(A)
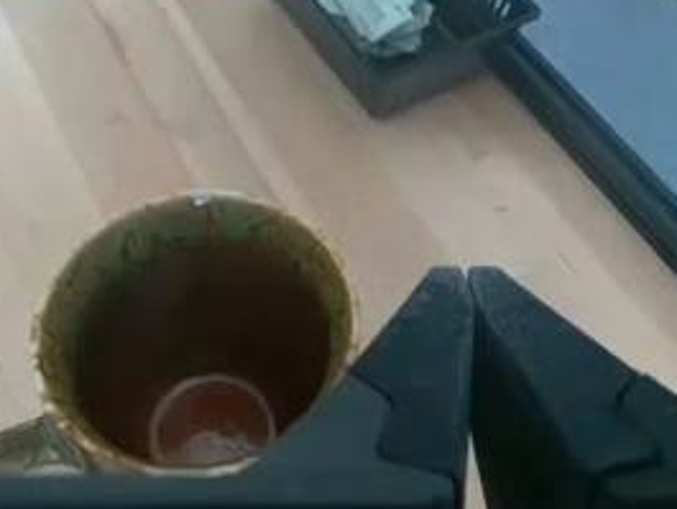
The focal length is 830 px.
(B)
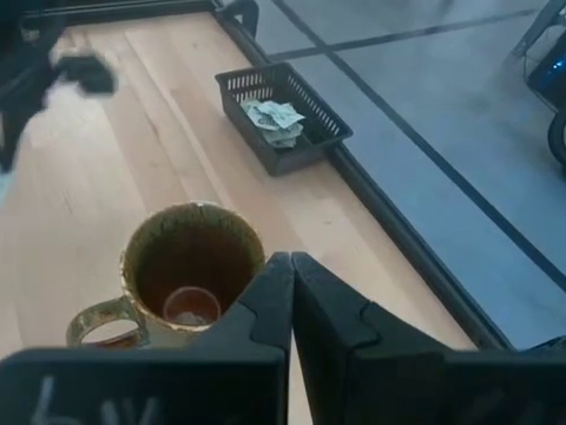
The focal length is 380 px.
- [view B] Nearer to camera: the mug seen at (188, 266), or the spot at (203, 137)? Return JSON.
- {"value": "mug seen at (188, 266)"}
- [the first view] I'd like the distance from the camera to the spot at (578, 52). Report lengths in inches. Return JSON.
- {"value_in": 68.7}
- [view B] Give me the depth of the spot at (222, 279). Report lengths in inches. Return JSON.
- {"value_in": 13.0}
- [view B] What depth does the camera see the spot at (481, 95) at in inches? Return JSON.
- {"value_in": 93.8}
